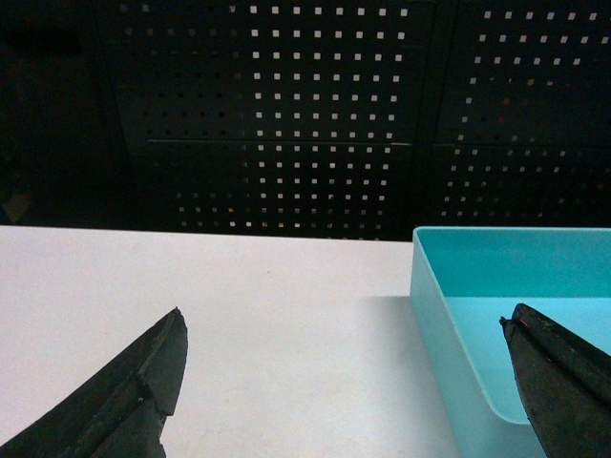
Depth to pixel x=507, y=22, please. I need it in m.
0.678 m
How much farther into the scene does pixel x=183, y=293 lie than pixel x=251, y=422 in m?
0.146 m
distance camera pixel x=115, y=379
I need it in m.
0.073 m
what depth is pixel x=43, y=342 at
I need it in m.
0.426 m
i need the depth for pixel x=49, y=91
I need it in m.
0.741 m
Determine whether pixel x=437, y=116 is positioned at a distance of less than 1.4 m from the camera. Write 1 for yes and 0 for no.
1
